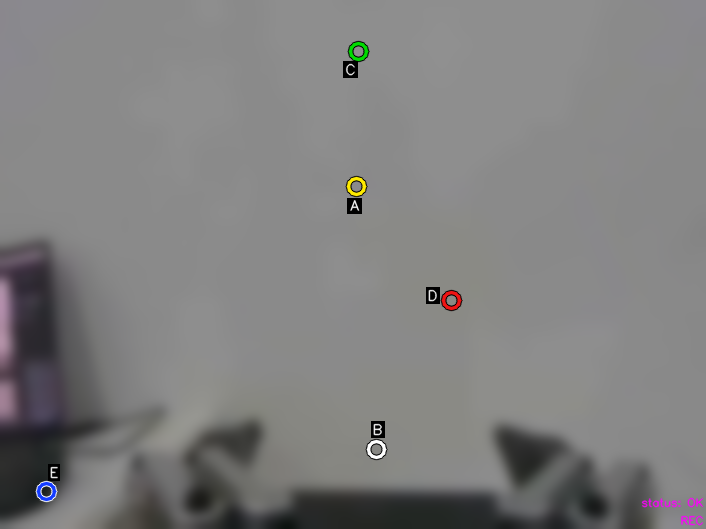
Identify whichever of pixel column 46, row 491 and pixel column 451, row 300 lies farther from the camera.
Pixel column 451, row 300
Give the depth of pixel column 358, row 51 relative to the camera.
About 28.1 inches
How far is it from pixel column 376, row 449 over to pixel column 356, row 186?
About 12.6 inches
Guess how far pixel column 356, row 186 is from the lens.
About 28.4 inches
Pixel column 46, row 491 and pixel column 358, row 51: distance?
About 22.2 inches
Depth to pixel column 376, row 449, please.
About 28.6 inches
